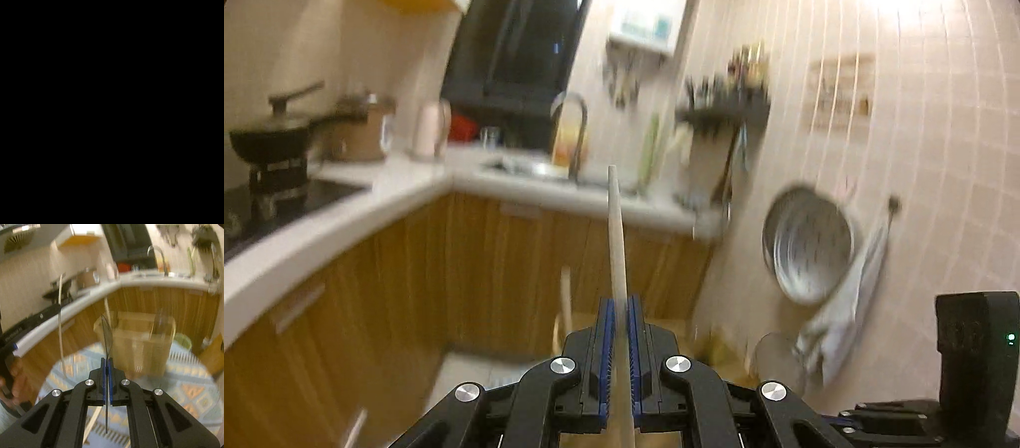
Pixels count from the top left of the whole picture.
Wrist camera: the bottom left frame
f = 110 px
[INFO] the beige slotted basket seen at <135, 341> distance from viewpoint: 0.22 metres
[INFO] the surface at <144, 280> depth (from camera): 0.89 metres
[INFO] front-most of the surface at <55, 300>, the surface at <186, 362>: the surface at <186, 362>
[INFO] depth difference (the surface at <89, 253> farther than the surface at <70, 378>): 0.91 metres
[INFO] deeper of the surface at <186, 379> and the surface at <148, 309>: the surface at <148, 309>
